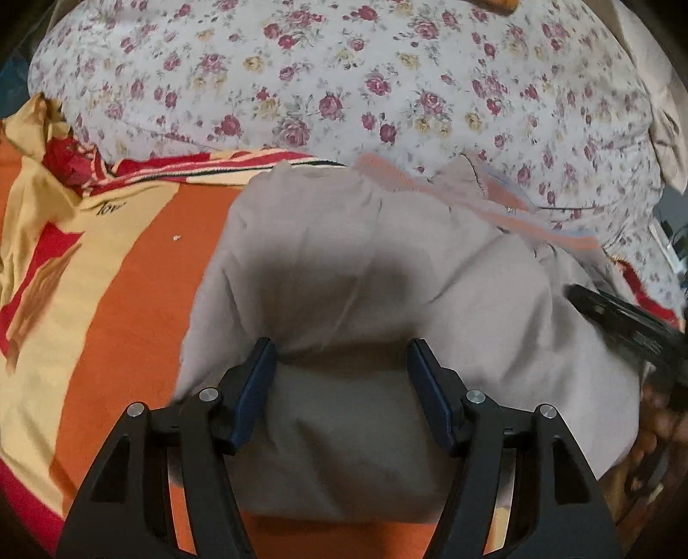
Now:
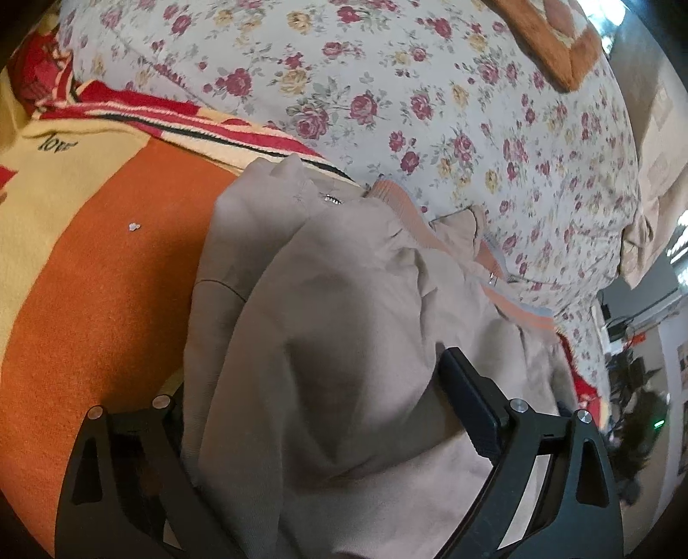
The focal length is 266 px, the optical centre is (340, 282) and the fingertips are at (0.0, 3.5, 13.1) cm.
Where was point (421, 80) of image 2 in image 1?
[368, 64]
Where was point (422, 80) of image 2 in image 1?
[369, 63]
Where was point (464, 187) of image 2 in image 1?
[448, 137]
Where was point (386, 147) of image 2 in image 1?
[362, 129]
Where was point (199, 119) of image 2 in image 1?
[212, 161]
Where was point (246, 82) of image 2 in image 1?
[235, 123]
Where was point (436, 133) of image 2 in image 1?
[400, 100]
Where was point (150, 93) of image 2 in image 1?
[170, 155]
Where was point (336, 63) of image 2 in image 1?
[293, 82]
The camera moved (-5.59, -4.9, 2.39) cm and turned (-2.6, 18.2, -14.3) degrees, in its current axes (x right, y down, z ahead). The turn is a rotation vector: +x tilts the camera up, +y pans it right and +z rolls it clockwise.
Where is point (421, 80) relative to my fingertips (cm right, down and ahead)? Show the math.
Match in image 1: (368, 64)
Lens distortion: large, but it has little effect on this depth
Corrected for the turn = (368, 64) rotated by (2.6, -18.2, 14.3) degrees = (340, 50)
Shift in x = 340 - 421 = -81 px
Pixels from centre = 340 - 340 = 0 px
Depth = (focal length · move right - pixels from centre · move ahead) / shift = (266 · (-5.59) - 0 · 2.39) / (-81) = (-1486.94 - 0) / (-81) = -1486.94 / (-81) = 18.4 cm
Right of the camera ≈ 7.5 cm
Down from the camera ≈ -18.6 cm
From the fingertips = (right, down, depth) - fingertips = (7.5, -18.6, 18.4) - (0.0, 3.5, 13.1) = (7.5, -22.1, 5.3) cm
Would the fingertips close on that exact spot? no
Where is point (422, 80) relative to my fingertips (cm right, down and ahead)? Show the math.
Match in image 1: (369, 63)
Lens distortion: large, but it has little effect on this depth
Corrected for the turn = (369, 63) rotated by (2.6, -18.2, 14.3) degrees = (341, 50)
Shift in x = 341 - 422 = -81 px
Pixels from centre = 341 - 340 = 1 px
Depth = (focal length · move right - pixels from centre · move ahead) / shift = (266 · (-5.59) - 1 · 2.39) / (-81) = (-1486.94 - 2.39) / (-81) = -1489.33 / (-81) = 18.4 cm
Right of the camera ≈ 7.6 cm
Down from the camera ≈ -18.6 cm
From the fingertips = (right, down, depth) - fingertips = (7.6, -18.6, 18.4) - (0.0, 3.5, 13.1) = (7.6, -22.1, 5.3) cm
Would the fingertips close on that exact spot? no
